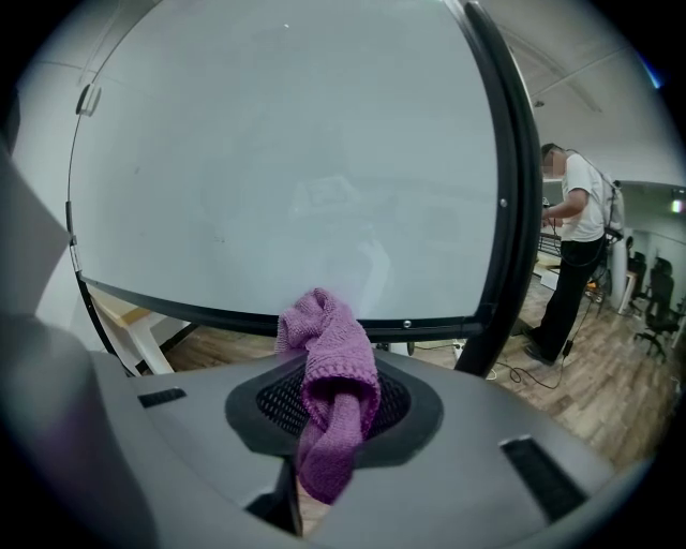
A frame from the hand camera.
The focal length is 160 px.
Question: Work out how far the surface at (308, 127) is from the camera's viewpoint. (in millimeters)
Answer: 96 millimetres

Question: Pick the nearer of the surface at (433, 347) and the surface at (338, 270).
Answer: the surface at (338, 270)

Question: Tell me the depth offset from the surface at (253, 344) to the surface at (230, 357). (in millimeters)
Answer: -134 millimetres

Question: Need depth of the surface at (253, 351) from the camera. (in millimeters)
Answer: 930 millimetres

